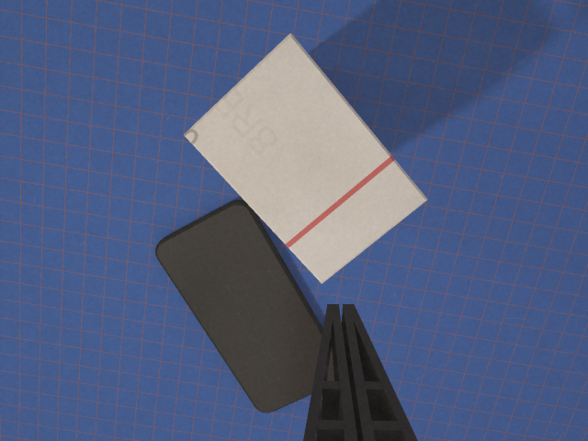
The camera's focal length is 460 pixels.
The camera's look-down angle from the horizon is 74°.
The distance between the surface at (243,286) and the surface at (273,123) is 17.1cm.
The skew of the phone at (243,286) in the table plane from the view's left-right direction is 61°.
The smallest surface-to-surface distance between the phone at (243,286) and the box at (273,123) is 3.2cm.
